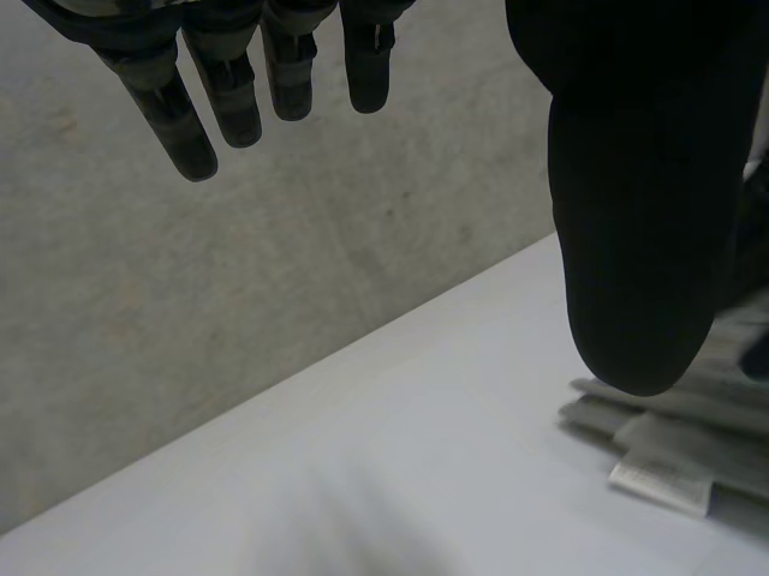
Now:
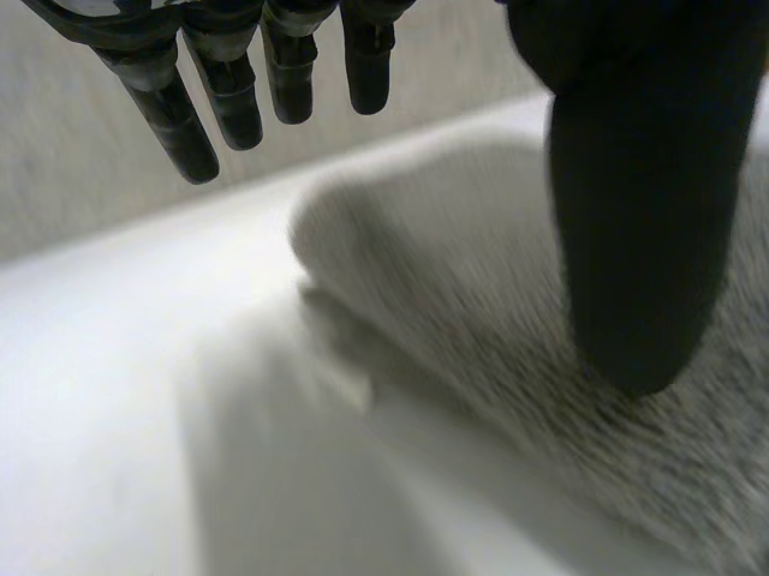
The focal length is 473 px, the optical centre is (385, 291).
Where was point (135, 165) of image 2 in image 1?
[294, 320]
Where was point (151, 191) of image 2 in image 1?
[309, 341]
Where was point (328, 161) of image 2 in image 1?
[452, 288]
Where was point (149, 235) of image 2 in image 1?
[318, 382]
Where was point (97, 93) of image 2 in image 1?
[265, 266]
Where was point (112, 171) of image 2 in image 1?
[277, 328]
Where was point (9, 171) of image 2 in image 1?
[200, 343]
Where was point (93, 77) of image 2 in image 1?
[261, 254]
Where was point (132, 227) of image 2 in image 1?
[297, 376]
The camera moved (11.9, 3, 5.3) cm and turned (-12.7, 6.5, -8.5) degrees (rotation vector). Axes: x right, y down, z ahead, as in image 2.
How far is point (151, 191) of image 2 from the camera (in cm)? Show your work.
In image 1: (309, 341)
Lens distortion: small
Corrected for the turn = (309, 341) rotated by (12.7, -6.5, 8.5) degrees = (253, 220)
Shift in x = 253 − 151 = 102 px
Pixels from centre = 253 − 385 = -132 px
Depth = (focal length × move right − pixels from centre × move ahead) / shift = (473 × 11.9 − (-132) × 5.3) / 102 = (5628.7 − (-699.6)) / 102 = 6328.3 / 102 = 62.0 cm
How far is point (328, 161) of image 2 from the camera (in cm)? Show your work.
In image 1: (452, 288)
Lens distortion: small
Corrected for the turn = (452, 288) rotated by (12.7, -6.5, 8.5) degrees = (406, 188)
Shift in x = 406 − 328 = 78 px
Pixels from centre = 406 − 385 = 21 px
Depth = (focal length × move right − pixels from centre × move ahead) / shift = (473 × 11.9 − 21 × 5.3) / 78 = (5628.7 − 111.3) / 78 = 5517.4 / 78 = 70.7 cm
